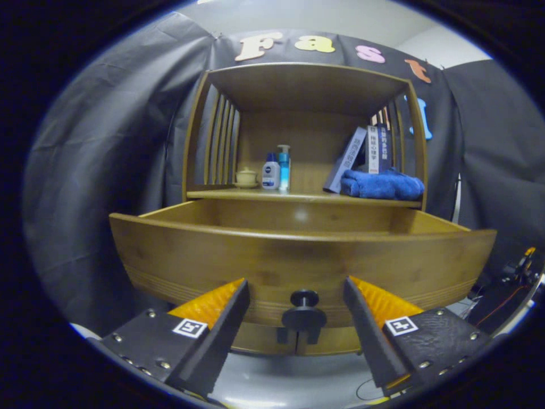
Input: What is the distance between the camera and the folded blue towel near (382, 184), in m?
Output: 0.32
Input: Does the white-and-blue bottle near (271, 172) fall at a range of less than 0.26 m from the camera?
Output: No.
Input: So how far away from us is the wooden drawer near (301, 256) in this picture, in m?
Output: 0.14
